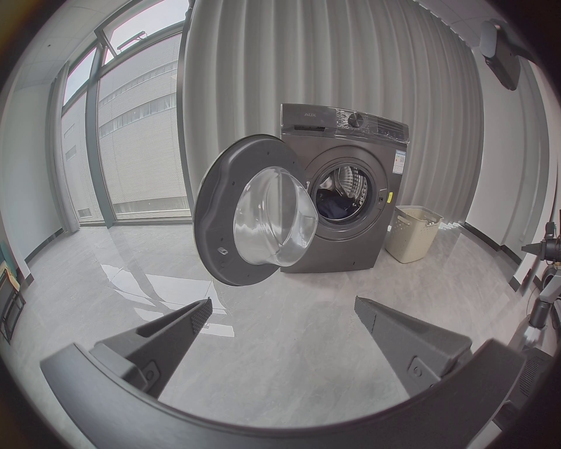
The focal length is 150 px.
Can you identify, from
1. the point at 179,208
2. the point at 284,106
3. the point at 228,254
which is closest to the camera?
the point at 228,254

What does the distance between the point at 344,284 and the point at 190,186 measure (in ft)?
4.485

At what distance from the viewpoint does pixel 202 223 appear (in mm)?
279

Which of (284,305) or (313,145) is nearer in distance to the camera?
(313,145)

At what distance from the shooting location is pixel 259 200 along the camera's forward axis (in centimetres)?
33.7

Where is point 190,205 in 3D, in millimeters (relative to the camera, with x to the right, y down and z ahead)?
(-810, -168, 1259)

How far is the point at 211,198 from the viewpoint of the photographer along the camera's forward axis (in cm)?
28.4

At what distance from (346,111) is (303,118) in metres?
0.181

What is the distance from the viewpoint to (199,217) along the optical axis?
277 millimetres

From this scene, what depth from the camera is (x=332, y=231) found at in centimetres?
72.2

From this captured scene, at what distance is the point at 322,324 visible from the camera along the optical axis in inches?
22.39

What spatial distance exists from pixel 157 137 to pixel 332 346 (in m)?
1.975

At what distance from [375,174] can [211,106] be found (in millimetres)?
1111

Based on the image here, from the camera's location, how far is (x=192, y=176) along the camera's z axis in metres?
1.041

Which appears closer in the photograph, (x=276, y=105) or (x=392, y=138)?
(x=392, y=138)

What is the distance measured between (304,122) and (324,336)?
843 millimetres

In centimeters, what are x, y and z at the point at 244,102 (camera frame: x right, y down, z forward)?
(-23.4, -81.2, 83.2)

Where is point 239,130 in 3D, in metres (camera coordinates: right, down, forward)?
(-0.280, -0.651, 0.940)

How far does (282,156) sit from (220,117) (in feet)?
2.762

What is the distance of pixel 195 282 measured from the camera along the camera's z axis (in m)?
0.768

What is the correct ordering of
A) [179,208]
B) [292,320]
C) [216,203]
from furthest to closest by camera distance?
1. [179,208]
2. [292,320]
3. [216,203]

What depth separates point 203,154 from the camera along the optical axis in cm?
101.3
